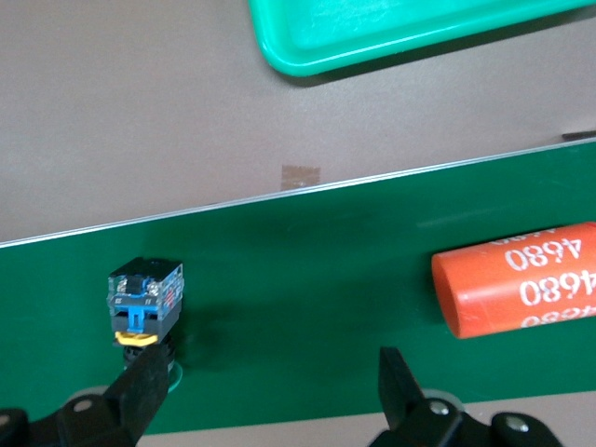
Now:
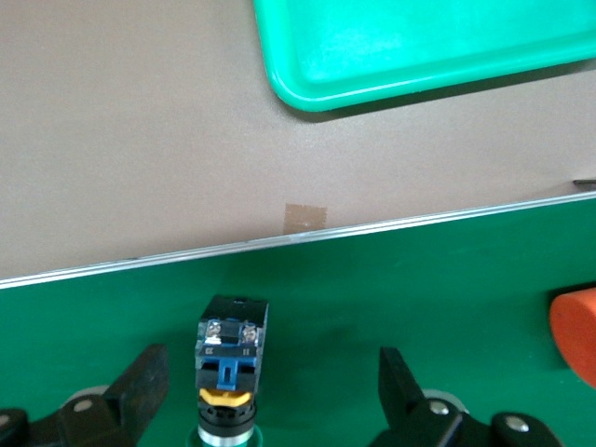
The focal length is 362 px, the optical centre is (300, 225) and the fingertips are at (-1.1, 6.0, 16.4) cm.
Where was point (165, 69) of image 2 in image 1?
[166, 43]
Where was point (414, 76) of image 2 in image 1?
[399, 36]
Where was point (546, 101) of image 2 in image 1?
[533, 55]
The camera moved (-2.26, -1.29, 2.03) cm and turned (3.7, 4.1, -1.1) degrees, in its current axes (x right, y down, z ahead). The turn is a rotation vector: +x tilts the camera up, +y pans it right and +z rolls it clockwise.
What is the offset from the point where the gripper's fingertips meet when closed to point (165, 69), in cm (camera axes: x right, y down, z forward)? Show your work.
In image 1: (166, 43)
Lens distortion: small
Without the rotation = (166, 43) rotated by (-3.7, -4.1, 1.1) degrees = (144, 64)
Disparity in x = 144 − 165 = -21 px
Pixels from centre = 144 − 300 = -156 px
Depth = (focal length × move right − pixels from centre × move ahead) ÷ disparity = (362 × (-2.26) − (-156) × 2.03) ÷ (-21) = (-818.12 − (-316.68)) ÷ (-21) = -501.44 ÷ (-21) = 23.9 cm
Right of the camera = (x − centre x) × depth ÷ focal length = (165 − 300) × 23.9 ÷ 362 = -8.9 cm
Down from the camera = (y − centre y) × depth ÷ focal length = (69 − 225) × 23.9 ÷ 362 = -10.3 cm
Offset = (right, down, depth) − fingertips = (-8.9, -10.3, 23.9) − (-1.1, 6.0, 16.4) = (-7.8, -16.3, 7.5) cm
Would the fingertips close on that exact spot? no
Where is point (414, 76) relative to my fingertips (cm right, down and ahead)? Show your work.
In image 1: (399, 36)
Lens distortion: small
Without the rotation = (399, 36) rotated by (-3.7, -4.1, 1.1) degrees = (372, 69)
Disparity in x = 372 − 414 = -42 px
Pixels from centre = 372 − 300 = 72 px
Depth = (focal length × move right − pixels from centre × move ahead) ÷ disparity = (362 × (-2.26) − 72 × 2.03) ÷ (-42) = (-818.12 − 146.16) ÷ (-42) = -964.28 ÷ (-42) = 23.0 cm
Right of the camera ≈ 7.4 cm
Down from the camera ≈ -9.5 cm
Offset = (right, down, depth) − fingertips = (7.4, -9.5, 23.0) − (-1.1, 6.0, 16.4) = (8.5, -15.5, 6.6) cm
Would the fingertips close on that exact spot? no
